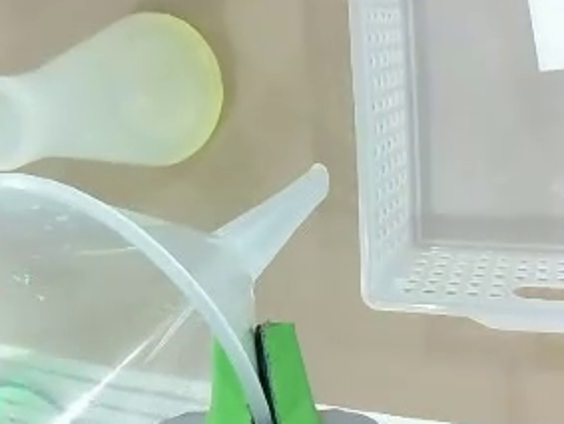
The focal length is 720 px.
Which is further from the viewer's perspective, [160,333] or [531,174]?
[531,174]

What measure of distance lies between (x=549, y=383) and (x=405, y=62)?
0.738 ft

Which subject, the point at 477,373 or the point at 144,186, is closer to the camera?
the point at 477,373

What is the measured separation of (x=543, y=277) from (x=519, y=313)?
0.045 meters

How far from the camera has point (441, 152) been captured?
16.95 inches

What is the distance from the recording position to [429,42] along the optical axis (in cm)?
41.6

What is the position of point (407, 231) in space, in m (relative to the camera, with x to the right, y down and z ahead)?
(0.077, 0.012, 0.438)

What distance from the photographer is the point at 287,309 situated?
0.498 meters

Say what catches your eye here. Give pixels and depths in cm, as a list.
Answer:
- flask (94, 104): 37.1 cm
- funnel (90, 287): 17.9 cm

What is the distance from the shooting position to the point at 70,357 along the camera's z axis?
7.08 inches

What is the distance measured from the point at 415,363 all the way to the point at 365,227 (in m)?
0.139

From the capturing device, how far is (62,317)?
0.588ft

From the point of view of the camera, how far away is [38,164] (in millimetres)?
549

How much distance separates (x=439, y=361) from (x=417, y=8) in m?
0.227

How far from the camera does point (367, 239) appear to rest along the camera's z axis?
37.9cm

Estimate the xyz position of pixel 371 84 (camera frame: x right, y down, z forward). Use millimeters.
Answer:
(47, -66, 370)

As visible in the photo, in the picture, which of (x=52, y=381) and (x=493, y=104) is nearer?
(x=52, y=381)

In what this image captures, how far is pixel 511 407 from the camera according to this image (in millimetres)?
454
